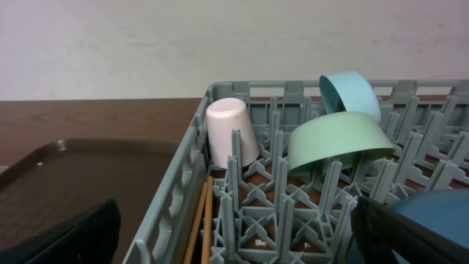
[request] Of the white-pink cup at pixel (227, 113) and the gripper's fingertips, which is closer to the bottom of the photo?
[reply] the gripper's fingertips
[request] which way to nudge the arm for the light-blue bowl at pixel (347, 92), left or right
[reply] right
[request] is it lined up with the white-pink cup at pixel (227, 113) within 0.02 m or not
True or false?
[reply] false
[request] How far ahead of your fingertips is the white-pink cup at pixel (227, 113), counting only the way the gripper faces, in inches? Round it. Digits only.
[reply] 9
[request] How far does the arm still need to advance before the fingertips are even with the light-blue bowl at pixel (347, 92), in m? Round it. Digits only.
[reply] 0.24
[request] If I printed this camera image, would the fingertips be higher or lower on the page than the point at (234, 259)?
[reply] higher
